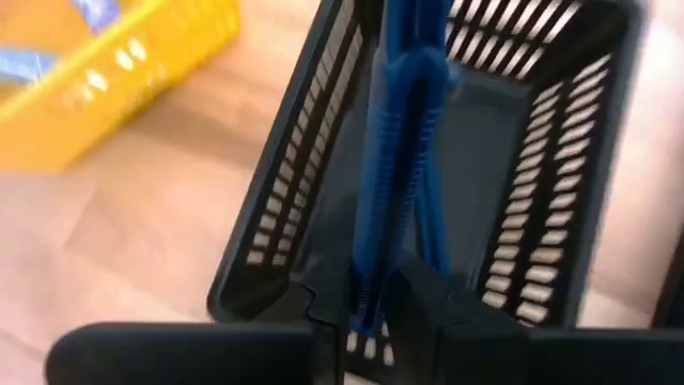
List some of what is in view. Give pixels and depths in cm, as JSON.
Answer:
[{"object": "blue razor", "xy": [394, 139], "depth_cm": 5.9}]

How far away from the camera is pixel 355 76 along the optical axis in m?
0.167

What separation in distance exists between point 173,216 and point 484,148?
15.5 centimetres

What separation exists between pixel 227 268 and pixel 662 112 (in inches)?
8.15

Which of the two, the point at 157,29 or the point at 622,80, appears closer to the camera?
the point at 622,80

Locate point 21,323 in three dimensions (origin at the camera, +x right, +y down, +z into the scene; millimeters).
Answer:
(-155, 63, 168)

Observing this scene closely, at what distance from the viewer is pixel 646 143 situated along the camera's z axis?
0.530 ft

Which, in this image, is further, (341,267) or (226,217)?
(226,217)

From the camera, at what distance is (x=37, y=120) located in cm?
13.5

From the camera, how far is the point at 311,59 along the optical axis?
0.416 feet

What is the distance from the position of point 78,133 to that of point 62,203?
4.3 cm

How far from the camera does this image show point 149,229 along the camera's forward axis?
172 mm

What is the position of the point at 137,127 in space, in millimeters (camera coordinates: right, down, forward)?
(-106, -35, 181)

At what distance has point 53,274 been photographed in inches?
6.72

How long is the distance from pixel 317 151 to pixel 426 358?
0.337 ft

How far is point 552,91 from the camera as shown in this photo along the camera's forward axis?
15.2 centimetres

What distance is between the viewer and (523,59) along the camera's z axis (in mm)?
154

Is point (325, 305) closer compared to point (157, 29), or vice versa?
point (325, 305)
